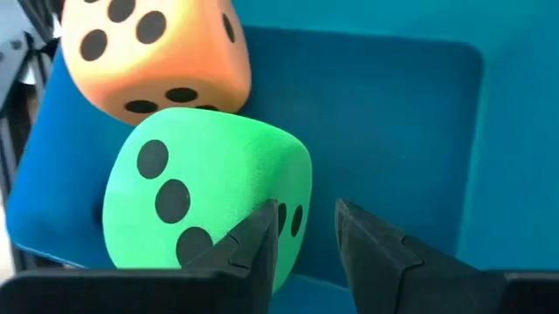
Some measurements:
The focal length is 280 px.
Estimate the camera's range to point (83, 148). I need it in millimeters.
I'd estimate 188 mm.
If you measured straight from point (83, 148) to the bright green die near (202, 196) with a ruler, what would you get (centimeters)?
~13.0 cm
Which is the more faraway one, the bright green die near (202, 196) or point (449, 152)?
That's point (449, 152).
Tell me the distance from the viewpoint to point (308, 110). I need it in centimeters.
Estimated at 19.4 cm.
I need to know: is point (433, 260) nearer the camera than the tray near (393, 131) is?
yes
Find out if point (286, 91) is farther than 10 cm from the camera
yes
